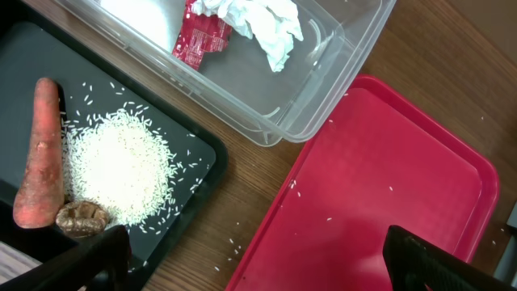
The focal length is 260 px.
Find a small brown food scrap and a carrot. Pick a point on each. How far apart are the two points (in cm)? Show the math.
Small brown food scrap: pixel (81, 219), depth ≈ 25.3 cm
Carrot: pixel (40, 195), depth ≈ 24.0 cm
Offset across the image ≈ 4.0 cm
Depth offset = 25.3 − 24.0 = 1.3 cm
Total distance = √(offset across the image² + depth offset²) = √(4.0² + 1.3²) = 4.2 cm
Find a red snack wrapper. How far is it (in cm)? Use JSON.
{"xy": [205, 31], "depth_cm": 28.3}
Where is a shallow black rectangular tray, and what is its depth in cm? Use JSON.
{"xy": [42, 52], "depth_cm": 27.0}
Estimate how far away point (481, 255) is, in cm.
39.5
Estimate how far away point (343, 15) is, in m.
0.314
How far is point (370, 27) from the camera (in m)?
0.246
